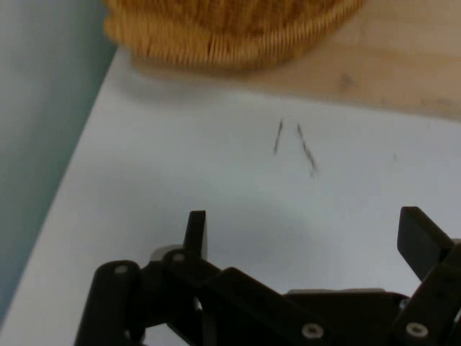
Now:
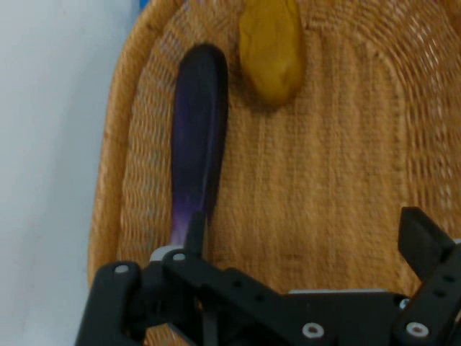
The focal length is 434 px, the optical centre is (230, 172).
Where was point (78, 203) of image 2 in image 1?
out of view
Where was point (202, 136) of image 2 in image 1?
out of view
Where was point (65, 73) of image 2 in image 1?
out of view
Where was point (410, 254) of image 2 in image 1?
on the gripper
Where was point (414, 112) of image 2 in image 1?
out of view
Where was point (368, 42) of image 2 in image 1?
out of view
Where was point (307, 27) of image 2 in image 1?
out of view
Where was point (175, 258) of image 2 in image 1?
on the gripper
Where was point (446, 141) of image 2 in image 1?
out of view
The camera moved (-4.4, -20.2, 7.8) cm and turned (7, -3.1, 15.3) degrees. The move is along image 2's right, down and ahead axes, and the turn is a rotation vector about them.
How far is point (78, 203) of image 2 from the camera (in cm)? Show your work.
Match in image 1: out of view, so can't triangulate
Estimated depth ≈ 41.3 cm
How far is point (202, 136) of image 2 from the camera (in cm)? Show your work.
Match in image 1: out of view, so can't triangulate
Estimated depth ≈ 33.5 cm
